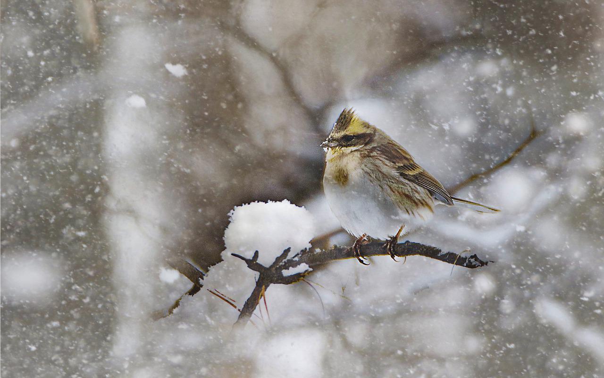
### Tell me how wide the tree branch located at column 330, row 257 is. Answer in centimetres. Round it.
~1 cm

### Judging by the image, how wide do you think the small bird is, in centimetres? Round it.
~7 cm

